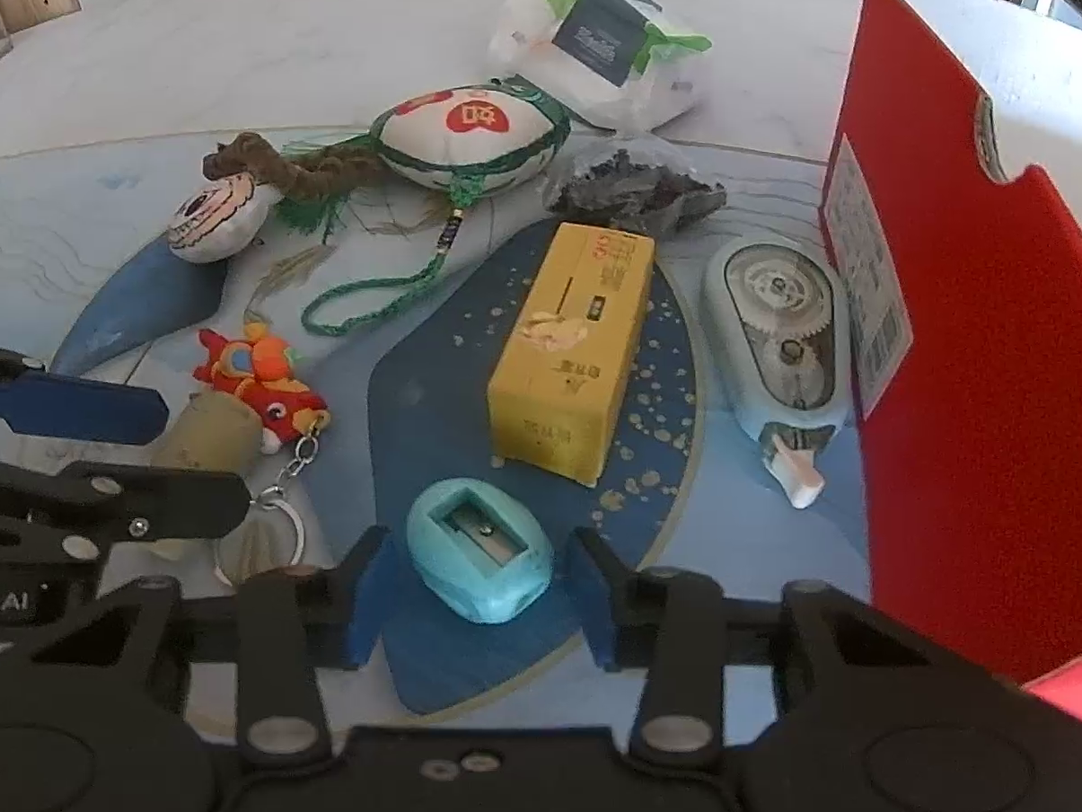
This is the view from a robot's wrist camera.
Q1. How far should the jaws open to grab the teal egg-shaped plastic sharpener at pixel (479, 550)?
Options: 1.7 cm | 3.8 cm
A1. 3.8 cm

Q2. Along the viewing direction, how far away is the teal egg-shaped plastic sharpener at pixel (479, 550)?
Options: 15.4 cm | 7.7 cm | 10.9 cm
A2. 15.4 cm

